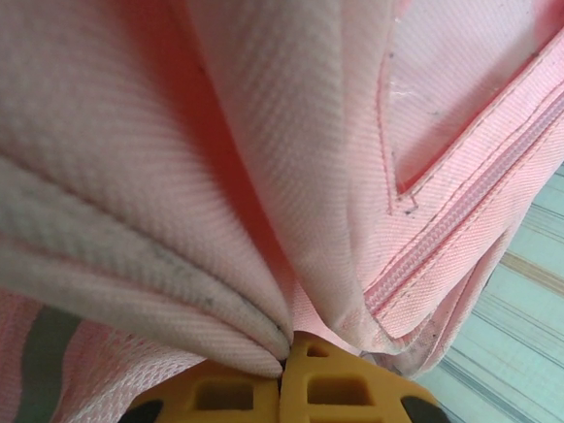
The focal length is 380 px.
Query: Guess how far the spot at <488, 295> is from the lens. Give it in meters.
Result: roughly 0.69m
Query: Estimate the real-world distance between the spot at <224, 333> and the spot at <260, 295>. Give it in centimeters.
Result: roughly 1cm
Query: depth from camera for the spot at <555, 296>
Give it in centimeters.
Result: roughly 65cm
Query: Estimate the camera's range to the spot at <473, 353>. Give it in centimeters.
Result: roughly 67cm
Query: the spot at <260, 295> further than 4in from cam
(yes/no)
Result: no
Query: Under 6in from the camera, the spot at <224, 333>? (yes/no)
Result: yes
